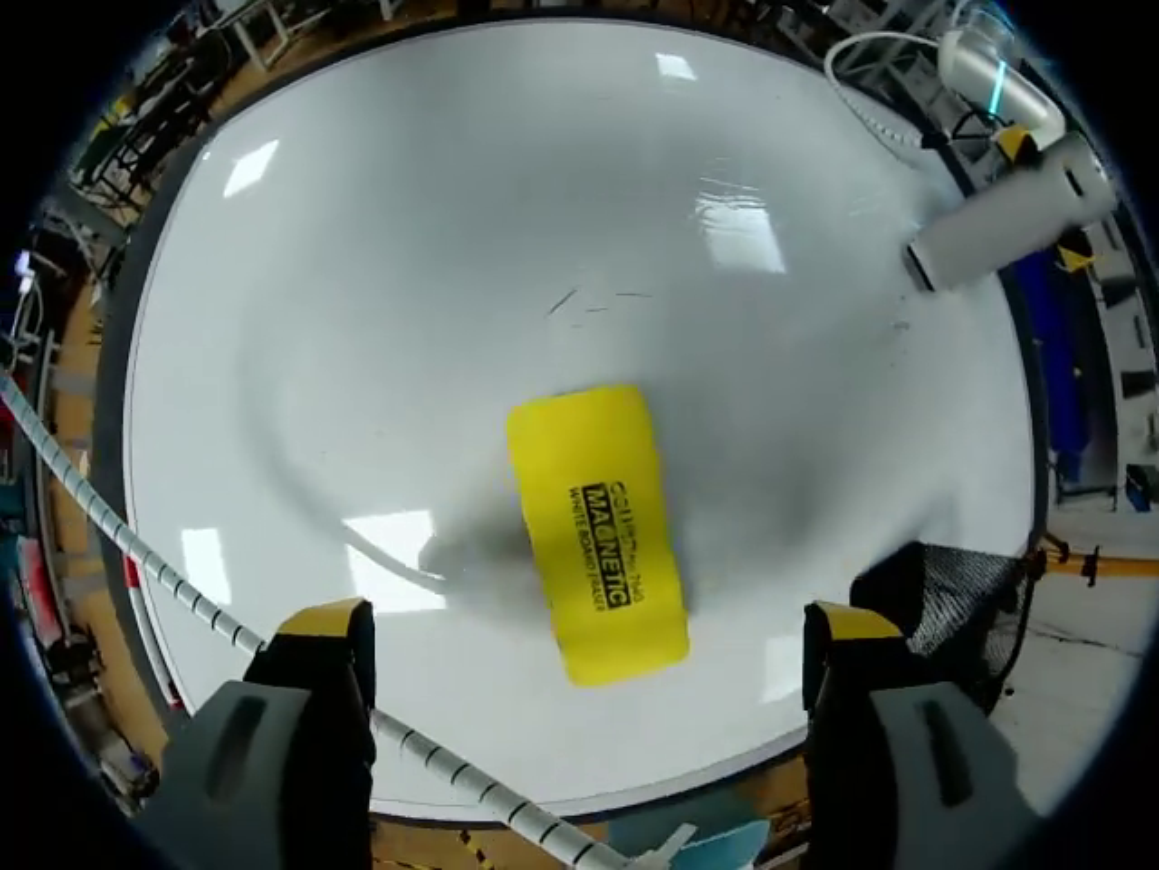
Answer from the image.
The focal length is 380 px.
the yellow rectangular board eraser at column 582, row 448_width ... 5 centimeters
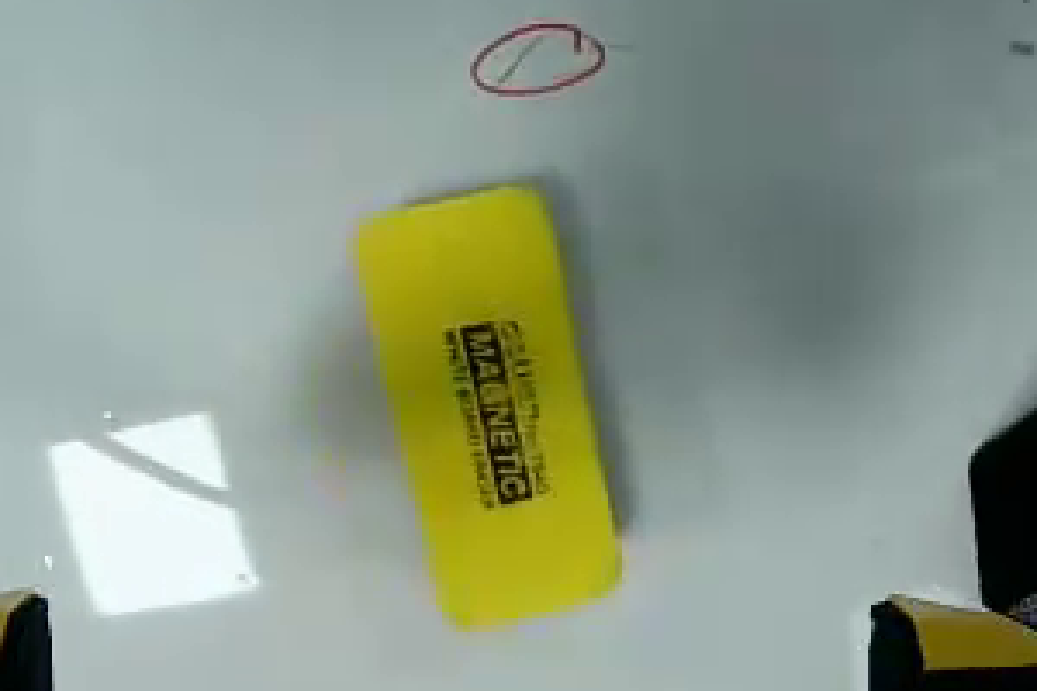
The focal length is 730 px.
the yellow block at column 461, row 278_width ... 5 centimeters
